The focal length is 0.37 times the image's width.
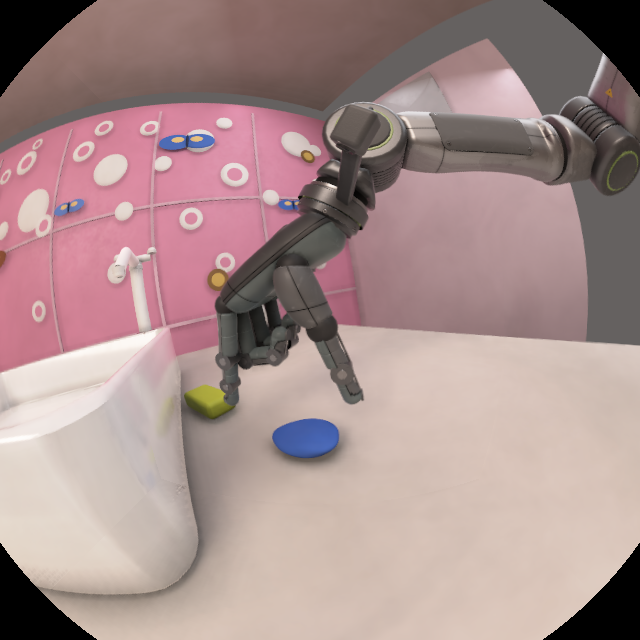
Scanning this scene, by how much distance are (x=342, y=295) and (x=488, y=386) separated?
1.255 metres

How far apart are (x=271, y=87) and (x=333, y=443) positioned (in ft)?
7.325

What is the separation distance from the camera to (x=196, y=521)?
0.120 meters

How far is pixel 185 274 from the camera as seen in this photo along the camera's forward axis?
3.186 ft

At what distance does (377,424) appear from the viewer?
24.0 cm

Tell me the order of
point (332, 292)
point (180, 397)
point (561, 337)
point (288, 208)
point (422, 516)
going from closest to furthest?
point (422, 516) → point (180, 397) → point (561, 337) → point (288, 208) → point (332, 292)

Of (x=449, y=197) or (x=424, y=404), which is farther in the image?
(x=449, y=197)

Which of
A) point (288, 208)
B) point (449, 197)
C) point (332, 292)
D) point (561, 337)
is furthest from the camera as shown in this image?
point (332, 292)

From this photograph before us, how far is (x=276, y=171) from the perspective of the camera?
3.906 ft

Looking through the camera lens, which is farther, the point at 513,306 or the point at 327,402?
the point at 513,306

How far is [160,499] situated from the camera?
8.7 cm

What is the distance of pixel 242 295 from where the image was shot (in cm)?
18.2

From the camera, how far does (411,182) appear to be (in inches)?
38.87

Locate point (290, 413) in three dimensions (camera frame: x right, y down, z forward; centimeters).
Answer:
(-4.0, 12.6, 29.8)

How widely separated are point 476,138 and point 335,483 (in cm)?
32.4

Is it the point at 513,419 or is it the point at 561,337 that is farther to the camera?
the point at 561,337

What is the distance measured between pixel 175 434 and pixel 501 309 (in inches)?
43.38

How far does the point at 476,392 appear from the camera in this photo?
0.246 metres

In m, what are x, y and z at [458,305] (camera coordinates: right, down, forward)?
(0.643, -0.067, 0.960)

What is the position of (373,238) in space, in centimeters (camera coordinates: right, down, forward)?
(31.6, -48.1, 130.6)

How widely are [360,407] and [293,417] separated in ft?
0.288

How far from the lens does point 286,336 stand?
211 mm

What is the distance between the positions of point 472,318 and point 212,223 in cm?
132.3
